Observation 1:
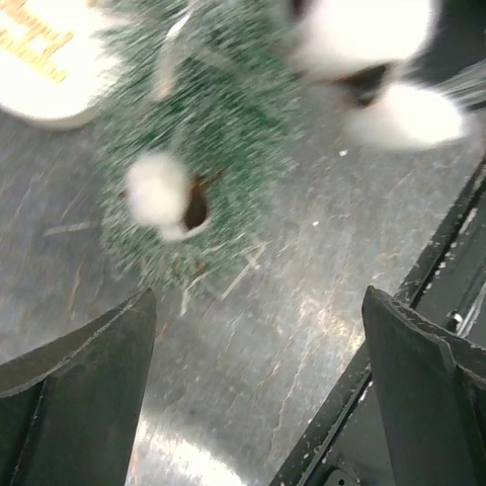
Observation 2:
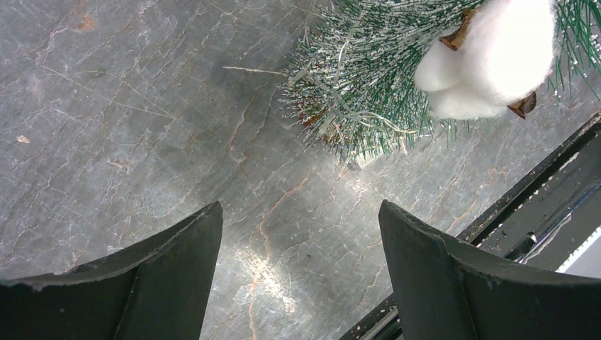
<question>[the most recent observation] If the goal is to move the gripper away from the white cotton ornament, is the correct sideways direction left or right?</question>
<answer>left</answer>
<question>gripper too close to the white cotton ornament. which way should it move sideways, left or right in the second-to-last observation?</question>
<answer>right</answer>
